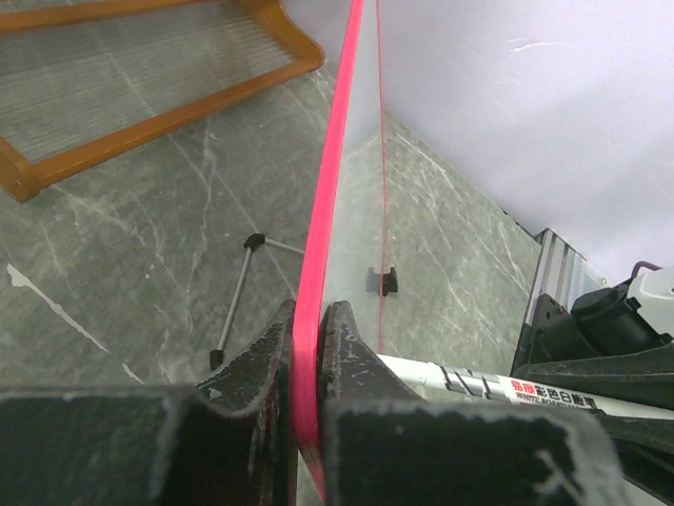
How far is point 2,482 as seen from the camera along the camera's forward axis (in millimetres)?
31

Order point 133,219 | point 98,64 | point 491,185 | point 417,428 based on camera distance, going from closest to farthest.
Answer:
point 417,428 → point 133,219 → point 98,64 → point 491,185

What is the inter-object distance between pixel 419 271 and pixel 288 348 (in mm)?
484

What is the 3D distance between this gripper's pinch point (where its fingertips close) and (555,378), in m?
0.095

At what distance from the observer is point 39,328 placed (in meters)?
0.323

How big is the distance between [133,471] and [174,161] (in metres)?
0.481

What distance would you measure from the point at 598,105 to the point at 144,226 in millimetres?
660

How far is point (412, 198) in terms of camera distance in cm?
65.6

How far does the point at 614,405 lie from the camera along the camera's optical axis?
0.531 feet

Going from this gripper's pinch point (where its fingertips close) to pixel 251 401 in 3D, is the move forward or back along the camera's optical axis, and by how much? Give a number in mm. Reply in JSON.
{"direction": "back", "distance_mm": 79}

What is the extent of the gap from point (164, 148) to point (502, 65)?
1.747ft

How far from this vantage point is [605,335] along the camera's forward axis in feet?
1.536

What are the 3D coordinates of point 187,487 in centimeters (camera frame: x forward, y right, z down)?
(3.7, -1.2, 1.9)

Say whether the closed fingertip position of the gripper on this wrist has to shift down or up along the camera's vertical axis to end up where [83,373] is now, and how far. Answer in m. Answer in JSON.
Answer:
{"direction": "down", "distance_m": 0.068}

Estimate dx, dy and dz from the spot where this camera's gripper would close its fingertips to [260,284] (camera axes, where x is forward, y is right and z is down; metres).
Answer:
(0.293, -0.068, 0.012)

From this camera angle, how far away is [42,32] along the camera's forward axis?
0.479 meters

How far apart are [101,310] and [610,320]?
1.566ft

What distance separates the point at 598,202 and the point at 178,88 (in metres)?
0.671

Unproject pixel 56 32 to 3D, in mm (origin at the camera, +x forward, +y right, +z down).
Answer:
(489, -305, -239)

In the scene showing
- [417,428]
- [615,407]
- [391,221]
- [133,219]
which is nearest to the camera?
[417,428]

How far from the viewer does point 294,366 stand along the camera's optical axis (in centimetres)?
9.7

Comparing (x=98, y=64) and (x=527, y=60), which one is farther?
(x=527, y=60)

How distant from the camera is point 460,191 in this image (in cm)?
73.9

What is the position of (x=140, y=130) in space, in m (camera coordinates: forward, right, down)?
(0.450, -0.195, -0.122)

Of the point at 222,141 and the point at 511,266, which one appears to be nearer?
the point at 222,141

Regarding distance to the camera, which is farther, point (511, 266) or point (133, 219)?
point (511, 266)

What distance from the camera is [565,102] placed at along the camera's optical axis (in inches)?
27.54
